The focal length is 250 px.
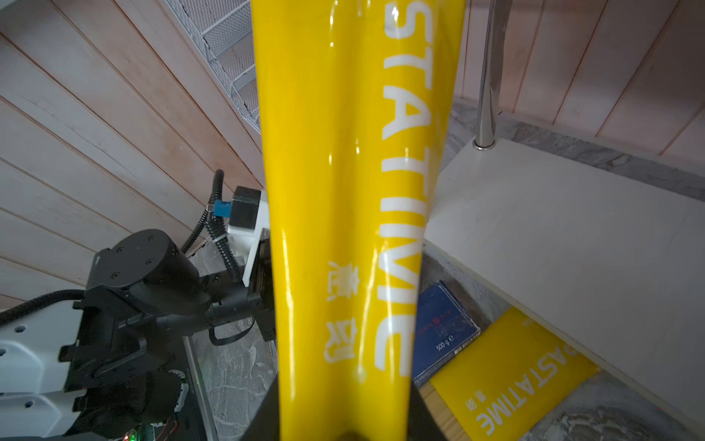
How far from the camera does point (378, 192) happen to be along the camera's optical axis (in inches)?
2.36

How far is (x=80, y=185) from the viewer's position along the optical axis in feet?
1.46

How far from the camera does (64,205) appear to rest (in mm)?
445

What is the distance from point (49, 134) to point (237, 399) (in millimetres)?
490

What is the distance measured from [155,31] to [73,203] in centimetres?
32.3

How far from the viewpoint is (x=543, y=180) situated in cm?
32.2

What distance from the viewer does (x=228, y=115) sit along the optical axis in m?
0.53

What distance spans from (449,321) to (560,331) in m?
0.10

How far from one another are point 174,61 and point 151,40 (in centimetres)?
3.8

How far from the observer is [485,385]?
10.55 inches

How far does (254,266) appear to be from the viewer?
0.870 feet

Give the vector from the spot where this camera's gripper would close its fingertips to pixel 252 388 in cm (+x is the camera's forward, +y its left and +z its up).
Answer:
(28.3, 13.3, -19.4)

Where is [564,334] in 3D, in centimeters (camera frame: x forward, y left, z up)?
(24.2, -22.3, -10.7)

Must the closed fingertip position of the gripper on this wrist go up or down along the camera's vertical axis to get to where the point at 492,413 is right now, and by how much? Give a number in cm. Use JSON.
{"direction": "down", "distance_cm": 13.9}

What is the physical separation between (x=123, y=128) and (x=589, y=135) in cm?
80.9

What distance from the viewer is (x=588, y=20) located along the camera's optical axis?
0.35m

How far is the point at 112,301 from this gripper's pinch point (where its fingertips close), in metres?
0.23

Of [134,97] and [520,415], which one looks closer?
[520,415]

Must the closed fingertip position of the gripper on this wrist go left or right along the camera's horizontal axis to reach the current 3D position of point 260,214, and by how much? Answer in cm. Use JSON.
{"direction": "left", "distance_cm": 7.9}

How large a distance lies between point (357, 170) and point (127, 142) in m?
0.57

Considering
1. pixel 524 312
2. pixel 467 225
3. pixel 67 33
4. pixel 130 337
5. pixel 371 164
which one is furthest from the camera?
pixel 67 33

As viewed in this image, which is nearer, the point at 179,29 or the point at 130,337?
the point at 130,337

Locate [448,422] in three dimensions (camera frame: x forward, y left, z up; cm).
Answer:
(6.2, -2.8, -4.8)

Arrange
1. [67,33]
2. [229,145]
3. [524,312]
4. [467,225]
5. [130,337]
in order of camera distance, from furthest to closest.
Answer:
[229,145] → [67,33] → [467,225] → [524,312] → [130,337]

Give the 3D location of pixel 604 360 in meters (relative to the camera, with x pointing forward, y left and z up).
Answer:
(0.222, -0.241, -0.120)

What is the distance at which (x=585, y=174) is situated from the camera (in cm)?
30.9
